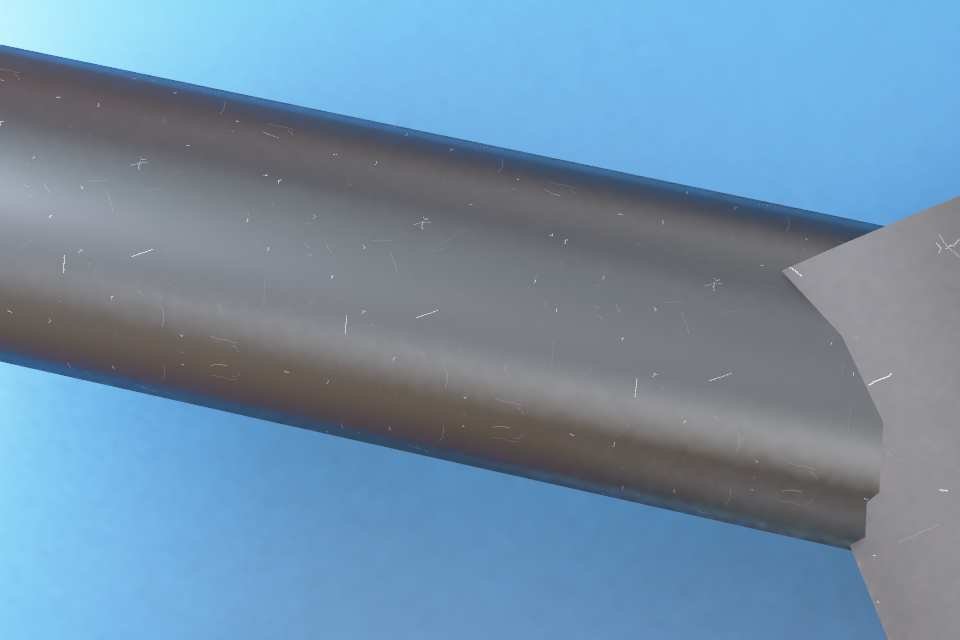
Q1. The surface at (936, 233) is how far from the camera?
A1. Looks like 54.5 centimetres.

Q2. In three-dimensional space, how far apart are the surface at (741, 177) and the surface at (709, 32)?
A2. The distance is about 4.6 centimetres.

Q3. Work out how far the surface at (909, 360) is from the surface at (448, 118).
A3. Around 35.8 centimetres, point to point.

